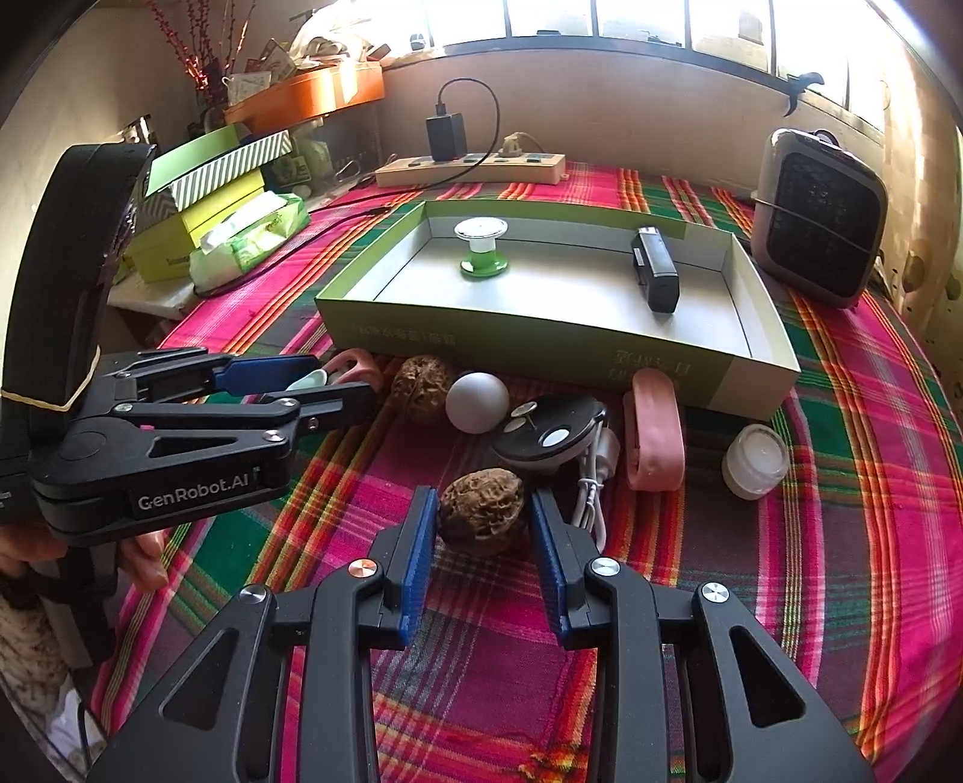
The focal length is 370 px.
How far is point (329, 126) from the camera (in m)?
0.425
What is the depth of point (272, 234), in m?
0.318
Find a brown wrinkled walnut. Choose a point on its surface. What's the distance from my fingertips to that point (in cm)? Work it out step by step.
Where the fingertips would meet: at (482, 506), depth ≈ 12.9 cm
Brown wrinkled walnut: at (480, 509), depth ≈ 10.6 cm
Forward = object depth - fingertip depth = 10.6 - 12.9 = -2.3 cm
Right of the fingertips ≈ -0.1 cm
Down from the fingertips ≈ -0.5 cm
Total distance = sqrt(forward^2 + right^2 + down^2) = sqrt((-2.3)^2 + (-0.1)^2 + (-0.5)^2) = 2.4 cm
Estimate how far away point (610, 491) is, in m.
0.132
